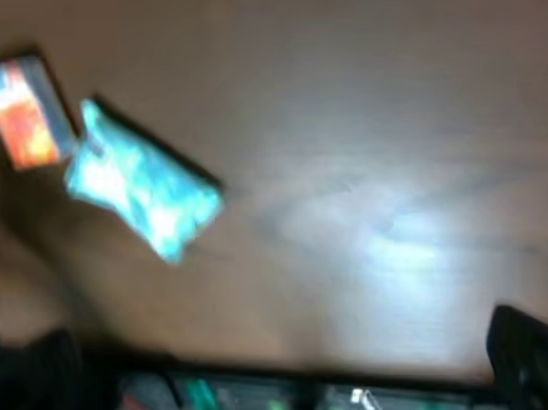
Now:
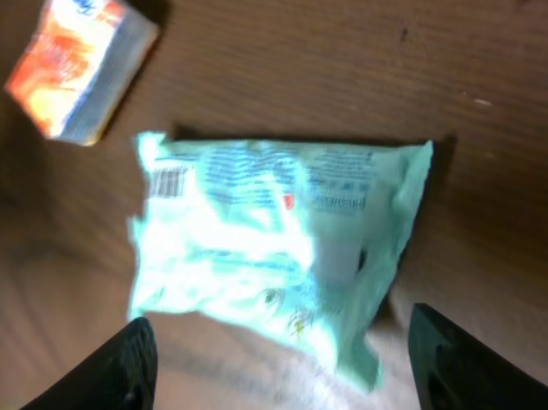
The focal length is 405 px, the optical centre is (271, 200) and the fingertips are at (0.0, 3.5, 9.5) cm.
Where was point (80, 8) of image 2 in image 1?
[1, 90]
